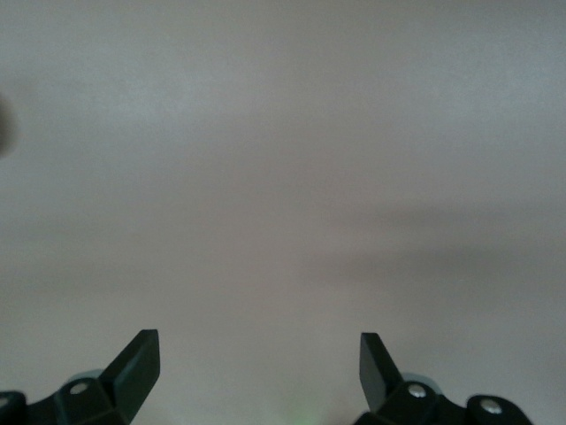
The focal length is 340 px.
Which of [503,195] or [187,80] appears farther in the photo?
[503,195]

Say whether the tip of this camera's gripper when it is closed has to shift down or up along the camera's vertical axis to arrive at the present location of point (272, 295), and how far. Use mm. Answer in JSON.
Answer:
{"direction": "down", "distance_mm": 80}

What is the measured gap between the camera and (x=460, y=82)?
1.671ft

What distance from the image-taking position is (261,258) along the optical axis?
1.883ft

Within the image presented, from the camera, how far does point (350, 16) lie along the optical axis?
0.490 m

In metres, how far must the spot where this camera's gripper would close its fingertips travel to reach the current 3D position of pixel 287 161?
0.399

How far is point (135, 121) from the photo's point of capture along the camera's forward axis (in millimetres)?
527

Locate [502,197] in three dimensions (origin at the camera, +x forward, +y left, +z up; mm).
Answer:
(547, -351, 26)

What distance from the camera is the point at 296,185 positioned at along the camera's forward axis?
1.790 ft

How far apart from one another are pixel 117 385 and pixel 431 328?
0.596m

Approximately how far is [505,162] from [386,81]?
0.750 feet

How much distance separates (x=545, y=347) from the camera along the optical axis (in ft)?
1.988

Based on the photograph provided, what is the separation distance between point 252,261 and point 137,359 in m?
0.450

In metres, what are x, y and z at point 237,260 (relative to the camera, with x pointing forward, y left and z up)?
(0.576, 0.080, -0.079)

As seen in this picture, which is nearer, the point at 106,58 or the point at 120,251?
the point at 106,58

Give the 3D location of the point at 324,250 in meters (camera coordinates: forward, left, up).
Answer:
(0.570, -0.065, -0.060)

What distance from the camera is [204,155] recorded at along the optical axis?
21.15 inches

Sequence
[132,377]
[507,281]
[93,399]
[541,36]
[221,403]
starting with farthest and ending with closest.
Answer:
[221,403]
[507,281]
[541,36]
[132,377]
[93,399]

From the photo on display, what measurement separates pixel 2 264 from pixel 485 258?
819mm

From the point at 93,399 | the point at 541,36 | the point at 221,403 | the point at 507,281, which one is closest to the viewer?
the point at 93,399

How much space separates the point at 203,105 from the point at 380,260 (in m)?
0.377

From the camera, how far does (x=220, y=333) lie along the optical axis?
0.607m

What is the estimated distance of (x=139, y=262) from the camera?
0.578 metres

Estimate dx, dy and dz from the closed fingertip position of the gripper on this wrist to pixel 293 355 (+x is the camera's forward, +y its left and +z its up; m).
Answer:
(0.452, -0.025, -0.195)

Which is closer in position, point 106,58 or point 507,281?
point 106,58

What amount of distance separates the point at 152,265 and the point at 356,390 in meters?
0.435

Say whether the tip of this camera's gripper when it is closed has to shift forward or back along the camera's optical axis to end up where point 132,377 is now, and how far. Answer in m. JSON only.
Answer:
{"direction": "back", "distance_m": 0.042}
